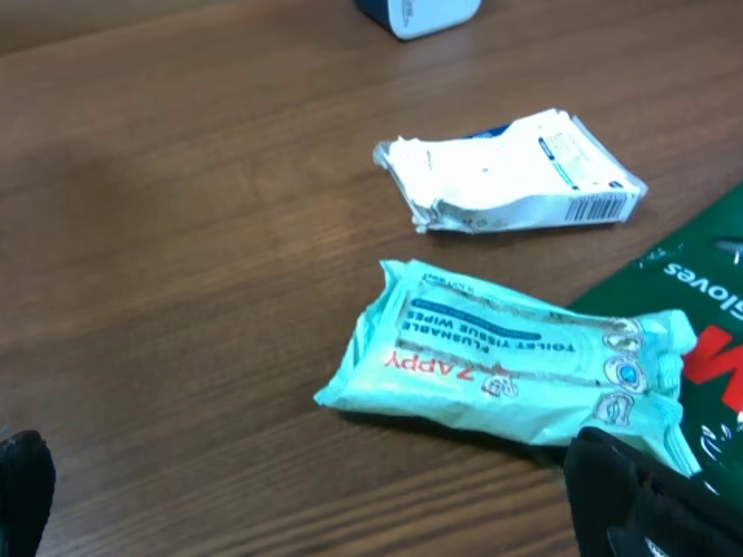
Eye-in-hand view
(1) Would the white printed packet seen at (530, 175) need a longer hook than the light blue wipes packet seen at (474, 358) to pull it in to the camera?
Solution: yes
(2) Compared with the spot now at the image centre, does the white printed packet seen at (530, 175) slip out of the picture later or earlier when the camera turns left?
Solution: earlier
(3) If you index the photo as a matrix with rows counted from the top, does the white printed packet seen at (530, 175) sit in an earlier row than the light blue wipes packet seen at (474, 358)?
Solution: yes
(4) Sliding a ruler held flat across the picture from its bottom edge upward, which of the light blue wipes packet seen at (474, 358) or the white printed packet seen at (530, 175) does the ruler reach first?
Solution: the light blue wipes packet
